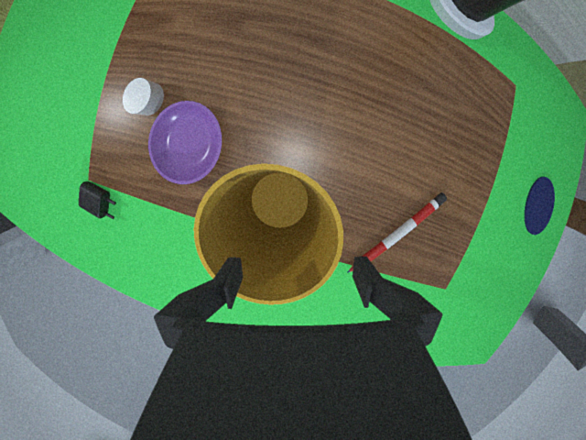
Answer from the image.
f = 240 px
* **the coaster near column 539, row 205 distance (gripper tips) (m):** 0.381
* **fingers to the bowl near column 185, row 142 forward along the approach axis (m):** 0.112
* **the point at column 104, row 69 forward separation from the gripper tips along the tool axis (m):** 0.120
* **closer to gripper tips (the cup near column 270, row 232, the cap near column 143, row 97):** cup
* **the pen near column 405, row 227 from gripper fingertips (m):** 0.154
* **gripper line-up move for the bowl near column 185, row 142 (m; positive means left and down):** (0.111, -0.072)
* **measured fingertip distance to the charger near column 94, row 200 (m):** 0.257
